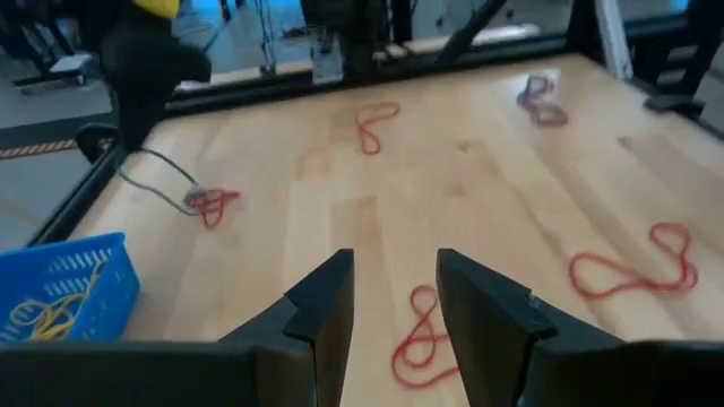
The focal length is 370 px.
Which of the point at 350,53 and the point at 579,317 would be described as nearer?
the point at 579,317

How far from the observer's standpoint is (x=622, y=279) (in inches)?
10.98

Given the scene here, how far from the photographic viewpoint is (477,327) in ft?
0.257

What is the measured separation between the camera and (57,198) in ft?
6.677

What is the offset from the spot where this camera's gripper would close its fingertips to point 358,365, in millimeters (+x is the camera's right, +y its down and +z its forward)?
(-15, 92, 146)

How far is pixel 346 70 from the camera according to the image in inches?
23.63

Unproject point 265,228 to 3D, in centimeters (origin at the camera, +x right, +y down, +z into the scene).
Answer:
(-10.2, 2.2, 37.5)

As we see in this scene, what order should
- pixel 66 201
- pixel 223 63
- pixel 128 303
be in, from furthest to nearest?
1. pixel 223 63
2. pixel 66 201
3. pixel 128 303

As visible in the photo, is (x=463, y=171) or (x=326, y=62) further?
(x=326, y=62)

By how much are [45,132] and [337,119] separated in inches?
128.29

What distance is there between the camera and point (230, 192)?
42.9 cm

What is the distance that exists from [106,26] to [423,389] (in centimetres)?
33.9

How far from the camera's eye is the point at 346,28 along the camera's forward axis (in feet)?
1.824

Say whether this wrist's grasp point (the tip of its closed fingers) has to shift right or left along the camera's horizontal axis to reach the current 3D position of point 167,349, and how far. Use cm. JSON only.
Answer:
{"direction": "left", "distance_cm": 2.9}

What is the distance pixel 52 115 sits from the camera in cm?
294.7

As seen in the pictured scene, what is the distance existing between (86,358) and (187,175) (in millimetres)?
478

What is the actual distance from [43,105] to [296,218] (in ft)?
13.024

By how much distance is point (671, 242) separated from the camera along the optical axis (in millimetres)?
298

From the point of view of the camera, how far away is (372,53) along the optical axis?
1.920ft

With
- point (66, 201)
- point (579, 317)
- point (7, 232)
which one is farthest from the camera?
point (7, 232)

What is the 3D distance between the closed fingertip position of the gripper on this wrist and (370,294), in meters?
0.196

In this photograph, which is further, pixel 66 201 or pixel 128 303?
pixel 66 201

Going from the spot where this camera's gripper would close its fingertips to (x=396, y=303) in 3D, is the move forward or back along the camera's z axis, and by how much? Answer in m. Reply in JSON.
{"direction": "forward", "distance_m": 0.179}

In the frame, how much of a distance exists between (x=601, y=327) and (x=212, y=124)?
55.6cm

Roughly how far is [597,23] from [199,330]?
669mm

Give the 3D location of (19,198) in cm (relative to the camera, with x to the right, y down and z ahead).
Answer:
(-199.2, -5.0, 209.3)

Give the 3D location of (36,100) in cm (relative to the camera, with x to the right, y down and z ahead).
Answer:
(-294.2, -96.1, 325.0)
